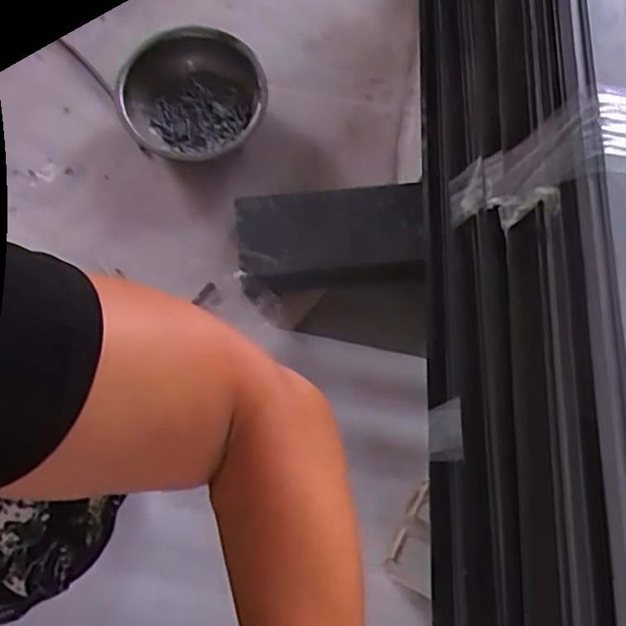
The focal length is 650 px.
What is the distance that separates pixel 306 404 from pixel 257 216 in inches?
18.30

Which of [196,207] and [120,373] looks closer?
[120,373]

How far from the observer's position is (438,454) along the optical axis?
1.866 ft

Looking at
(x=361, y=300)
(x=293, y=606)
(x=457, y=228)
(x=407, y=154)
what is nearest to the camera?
(x=293, y=606)

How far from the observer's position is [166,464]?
0.289 meters

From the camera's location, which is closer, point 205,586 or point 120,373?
point 120,373

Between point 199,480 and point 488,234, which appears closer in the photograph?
point 199,480

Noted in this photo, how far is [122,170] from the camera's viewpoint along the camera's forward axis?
82.5cm

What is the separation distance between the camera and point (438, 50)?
92.7cm

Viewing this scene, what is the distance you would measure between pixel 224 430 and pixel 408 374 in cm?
47.9

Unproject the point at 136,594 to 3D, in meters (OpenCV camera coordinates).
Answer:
(-0.179, 0.284, 0.663)

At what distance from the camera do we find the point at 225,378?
0.293m

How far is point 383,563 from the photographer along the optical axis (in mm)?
653

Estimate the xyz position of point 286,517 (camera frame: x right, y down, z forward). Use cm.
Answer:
(-1.2, 9.1, 29.3)

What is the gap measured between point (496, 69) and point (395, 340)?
377mm

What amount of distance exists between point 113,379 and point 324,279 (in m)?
0.508

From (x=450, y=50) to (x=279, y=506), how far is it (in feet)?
2.638

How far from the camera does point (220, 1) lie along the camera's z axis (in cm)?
93.3

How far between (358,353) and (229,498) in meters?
0.461

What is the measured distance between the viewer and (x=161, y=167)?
32.00 inches

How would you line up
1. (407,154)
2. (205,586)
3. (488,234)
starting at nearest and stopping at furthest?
(488,234)
(205,586)
(407,154)

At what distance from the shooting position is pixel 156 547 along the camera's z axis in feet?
2.231

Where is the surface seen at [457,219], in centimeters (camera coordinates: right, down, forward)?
(13.1, -8.5, 59.3)
